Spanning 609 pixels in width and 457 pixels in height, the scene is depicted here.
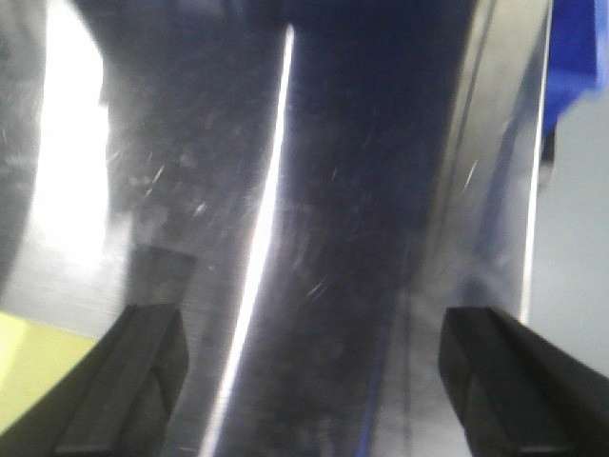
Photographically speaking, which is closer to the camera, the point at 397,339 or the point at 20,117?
the point at 397,339

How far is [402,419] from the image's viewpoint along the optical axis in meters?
0.230

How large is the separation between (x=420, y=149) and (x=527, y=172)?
61 millimetres

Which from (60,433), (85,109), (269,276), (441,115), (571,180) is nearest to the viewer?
(60,433)

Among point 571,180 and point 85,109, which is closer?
point 85,109

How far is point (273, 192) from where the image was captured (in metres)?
0.287

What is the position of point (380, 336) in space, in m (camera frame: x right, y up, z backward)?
(0.040, -0.065, -0.246)

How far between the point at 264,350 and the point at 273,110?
0.505ft

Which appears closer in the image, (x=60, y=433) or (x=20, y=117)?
(x=60, y=433)

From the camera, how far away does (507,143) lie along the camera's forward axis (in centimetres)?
28.0

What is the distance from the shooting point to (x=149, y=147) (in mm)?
312

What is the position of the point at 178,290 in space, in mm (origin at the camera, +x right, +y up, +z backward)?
(-72, -45, -270)

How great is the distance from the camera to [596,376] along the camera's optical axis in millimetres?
78

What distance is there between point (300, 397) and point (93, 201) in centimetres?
17.6

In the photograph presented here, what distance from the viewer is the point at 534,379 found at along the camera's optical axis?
0.083m

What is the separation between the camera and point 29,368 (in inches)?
10.34

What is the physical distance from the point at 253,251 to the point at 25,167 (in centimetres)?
17.2

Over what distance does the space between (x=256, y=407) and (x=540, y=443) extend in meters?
0.192

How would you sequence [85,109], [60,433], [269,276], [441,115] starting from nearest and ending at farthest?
1. [60,433]
2. [269,276]
3. [441,115]
4. [85,109]

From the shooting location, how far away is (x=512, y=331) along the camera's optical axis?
3.74 inches

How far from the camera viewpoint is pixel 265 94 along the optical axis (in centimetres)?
31.8

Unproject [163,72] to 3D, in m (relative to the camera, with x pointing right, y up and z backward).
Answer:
(-0.100, 0.100, -0.337)

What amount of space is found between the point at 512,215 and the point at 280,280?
0.439 feet
